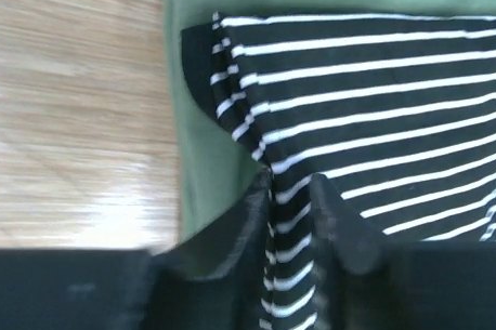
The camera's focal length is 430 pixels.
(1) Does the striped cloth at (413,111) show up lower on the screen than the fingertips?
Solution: No
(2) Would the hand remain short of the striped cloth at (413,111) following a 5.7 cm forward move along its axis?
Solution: No
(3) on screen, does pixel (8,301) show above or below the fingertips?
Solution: Below
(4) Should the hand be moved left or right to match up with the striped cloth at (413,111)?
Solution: Right
